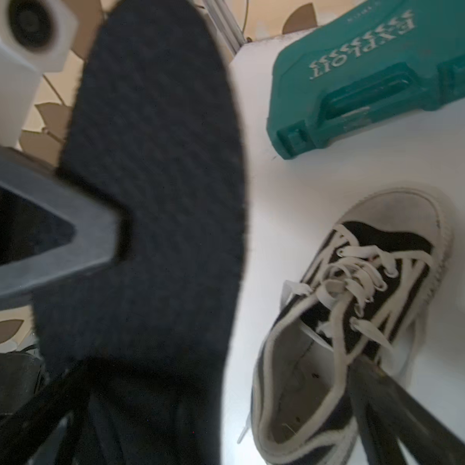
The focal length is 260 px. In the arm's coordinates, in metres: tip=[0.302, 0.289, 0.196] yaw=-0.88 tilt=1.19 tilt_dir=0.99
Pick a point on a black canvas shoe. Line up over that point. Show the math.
Black canvas shoe: at (368, 285)
Going straight down, the gripper lands at: (316, 402)
Offset right in the picture ≈ 0.050 m
Offset up in the picture ≈ 0.067 m
Picture right, in the arm's axes = (cos(yaw), sin(yaw)) = (cos(-0.88), sin(-0.88)) = (0.637, -0.771)
Picture up, in the arm's axes = (-sin(yaw), cos(yaw)) = (0.771, 0.637)
Move = offset right × picture right + offset up × picture up = 0.050 × (0.637, -0.771) + 0.067 × (0.771, 0.637) = (0.084, 0.004) m
Target = tip + move = (0.302, 0.289) + (0.084, 0.004) = (0.386, 0.293) m
Distance to move = √(0.084² + 0.004²) = 0.084 m
Lined up to begin with (within 0.02 m)? 0.084 ≥ 0.02, so no
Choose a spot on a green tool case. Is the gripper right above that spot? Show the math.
Green tool case: at (405, 55)
Going straight down, the gripper lands at: (316, 402)
Offset right in the picture ≈ 0.151 m
Offset up in the picture ≈ 0.284 m
Picture right, in the arm's axes = (cos(yaw), sin(yaw)) = (cos(-0.88), sin(-0.88)) = (0.637, -0.771)
Picture up, in the arm's axes = (-sin(yaw), cos(yaw)) = (0.771, 0.637)
Move = offset right × picture right + offset up × picture up = 0.151 × (0.637, -0.771) + 0.284 × (0.771, 0.637) = (0.315, 0.064) m
Target = tip + move = (0.302, 0.289) + (0.315, 0.064) = (0.617, 0.353) m
Distance to move = √(0.315² + 0.064²) = 0.321 m
Lined up (within 0.02 m)? 0.321 ≥ 0.02, so no
